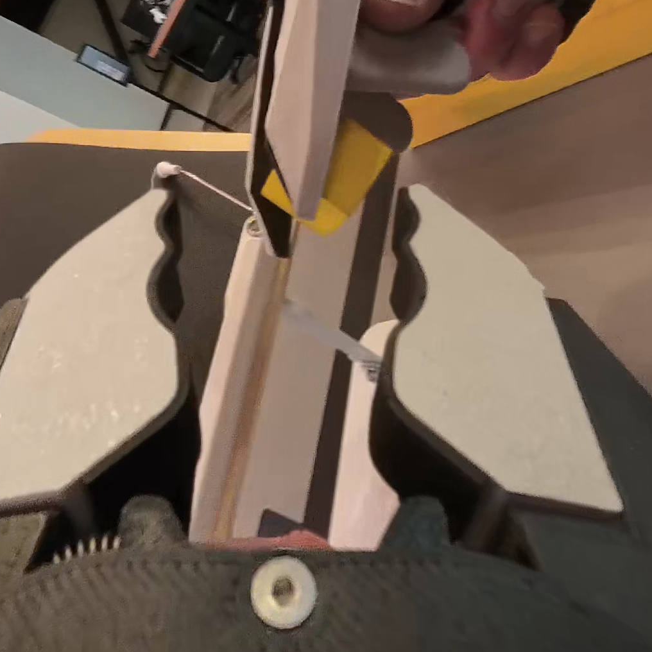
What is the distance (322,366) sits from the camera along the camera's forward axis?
0.513 m

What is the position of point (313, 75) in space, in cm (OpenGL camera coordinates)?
(-0.3, 6.2, -11.9)

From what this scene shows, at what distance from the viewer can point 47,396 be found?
73mm

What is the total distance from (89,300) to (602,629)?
80 mm

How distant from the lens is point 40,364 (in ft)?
0.251

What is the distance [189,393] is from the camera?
77 millimetres

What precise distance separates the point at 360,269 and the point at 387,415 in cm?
43.2

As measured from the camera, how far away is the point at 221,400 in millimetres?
240

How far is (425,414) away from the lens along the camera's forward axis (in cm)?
7.4

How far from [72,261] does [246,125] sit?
389.8cm

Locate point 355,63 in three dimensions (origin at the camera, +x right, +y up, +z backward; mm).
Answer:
(8, 72, -130)

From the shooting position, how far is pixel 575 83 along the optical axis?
1.120 feet

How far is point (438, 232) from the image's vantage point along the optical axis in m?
0.107

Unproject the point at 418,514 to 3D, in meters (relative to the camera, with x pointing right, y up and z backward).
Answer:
(0.010, -0.020, -0.064)

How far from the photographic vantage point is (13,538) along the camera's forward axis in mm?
60
